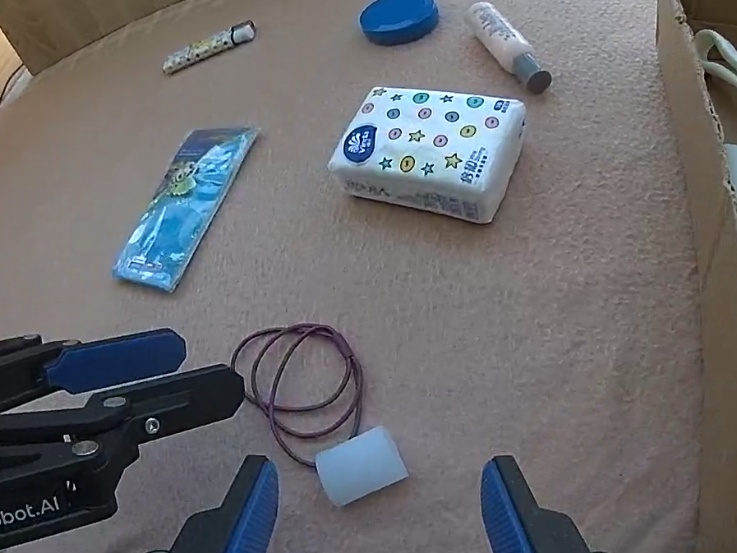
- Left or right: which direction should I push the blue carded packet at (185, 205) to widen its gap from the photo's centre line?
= left
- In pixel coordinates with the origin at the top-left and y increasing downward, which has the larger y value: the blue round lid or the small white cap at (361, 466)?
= the small white cap
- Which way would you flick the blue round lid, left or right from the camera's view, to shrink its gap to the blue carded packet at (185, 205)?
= left
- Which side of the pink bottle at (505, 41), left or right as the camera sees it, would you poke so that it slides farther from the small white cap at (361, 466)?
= left
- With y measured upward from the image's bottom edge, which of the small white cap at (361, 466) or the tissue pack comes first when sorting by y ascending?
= the small white cap
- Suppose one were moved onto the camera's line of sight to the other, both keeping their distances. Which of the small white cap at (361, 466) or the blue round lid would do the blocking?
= the small white cap
